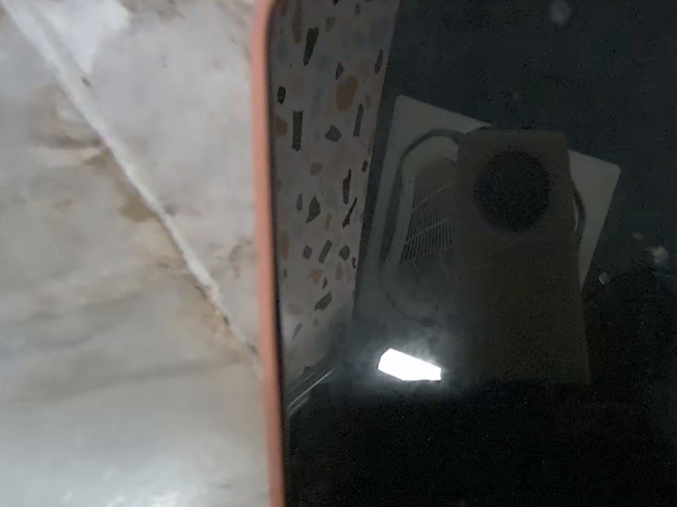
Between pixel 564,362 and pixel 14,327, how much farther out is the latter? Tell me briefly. Estimated 8.1 centimetres.
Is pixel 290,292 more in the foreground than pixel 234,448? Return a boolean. True
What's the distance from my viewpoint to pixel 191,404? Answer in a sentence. The camera is 14.8 centimetres from pixel 191,404.
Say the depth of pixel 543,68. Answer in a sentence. It's 6.9 centimetres away.
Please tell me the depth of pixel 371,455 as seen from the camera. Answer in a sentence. It's 8.1 centimetres away.
